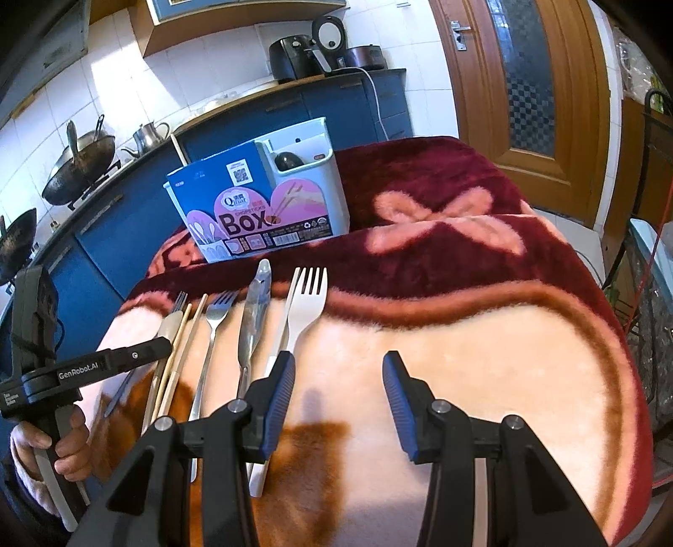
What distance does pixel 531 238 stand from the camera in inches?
6.79

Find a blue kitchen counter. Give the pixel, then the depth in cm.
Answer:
[126,218], 48.0 cm

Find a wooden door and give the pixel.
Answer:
(525, 84)

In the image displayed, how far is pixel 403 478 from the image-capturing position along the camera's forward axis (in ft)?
0.31

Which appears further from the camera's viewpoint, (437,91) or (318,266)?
(437,91)

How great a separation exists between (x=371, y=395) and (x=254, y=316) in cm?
11.1

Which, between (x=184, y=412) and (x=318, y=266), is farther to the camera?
(x=318, y=266)

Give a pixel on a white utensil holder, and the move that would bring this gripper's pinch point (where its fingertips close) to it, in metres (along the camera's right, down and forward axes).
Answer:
[324, 168], offset (-0.013, -0.147, 0.083)

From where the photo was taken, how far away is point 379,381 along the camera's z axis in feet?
0.45

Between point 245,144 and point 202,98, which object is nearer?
point 245,144

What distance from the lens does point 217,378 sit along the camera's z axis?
166 millimetres

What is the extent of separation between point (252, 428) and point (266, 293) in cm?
15.0

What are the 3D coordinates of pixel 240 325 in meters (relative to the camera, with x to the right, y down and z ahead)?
(-0.075, 0.026, 0.191)

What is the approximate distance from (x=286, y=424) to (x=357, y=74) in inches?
49.60

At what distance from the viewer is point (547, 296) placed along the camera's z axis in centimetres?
13.4

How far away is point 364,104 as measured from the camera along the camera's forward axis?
937mm

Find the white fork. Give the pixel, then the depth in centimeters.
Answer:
(308, 302), 19.0 centimeters

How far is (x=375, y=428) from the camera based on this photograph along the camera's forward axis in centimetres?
11.6

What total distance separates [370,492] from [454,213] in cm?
26.4

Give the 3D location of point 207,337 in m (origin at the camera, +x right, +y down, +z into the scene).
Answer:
(-0.110, 0.039, 0.199)

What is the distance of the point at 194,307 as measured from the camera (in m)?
0.23
